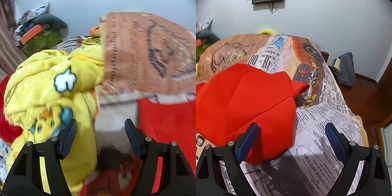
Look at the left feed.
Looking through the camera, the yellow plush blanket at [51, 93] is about 14 cm away.
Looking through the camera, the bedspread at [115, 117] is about 19 cm away.
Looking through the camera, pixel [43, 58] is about 22 cm away.
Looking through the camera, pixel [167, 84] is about 18 cm away.
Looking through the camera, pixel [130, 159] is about 14 cm away.
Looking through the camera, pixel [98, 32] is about 19 cm away.
